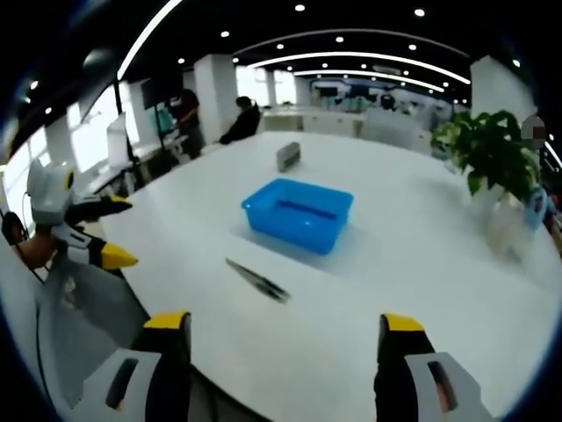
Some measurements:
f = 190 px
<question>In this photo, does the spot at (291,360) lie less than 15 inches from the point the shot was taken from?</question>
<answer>Yes.</answer>
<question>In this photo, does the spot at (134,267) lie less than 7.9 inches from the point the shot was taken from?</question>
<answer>No.</answer>
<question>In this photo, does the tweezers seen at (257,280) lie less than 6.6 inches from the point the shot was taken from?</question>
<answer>No.</answer>
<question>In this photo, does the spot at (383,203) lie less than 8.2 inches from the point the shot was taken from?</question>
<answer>No.</answer>
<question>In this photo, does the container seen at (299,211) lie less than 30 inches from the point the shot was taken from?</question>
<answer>Yes.</answer>
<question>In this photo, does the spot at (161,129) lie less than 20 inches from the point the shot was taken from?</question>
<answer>No.</answer>
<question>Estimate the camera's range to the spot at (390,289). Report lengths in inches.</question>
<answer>8.7</answer>
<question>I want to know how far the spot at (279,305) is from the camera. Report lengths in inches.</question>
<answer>8.8</answer>
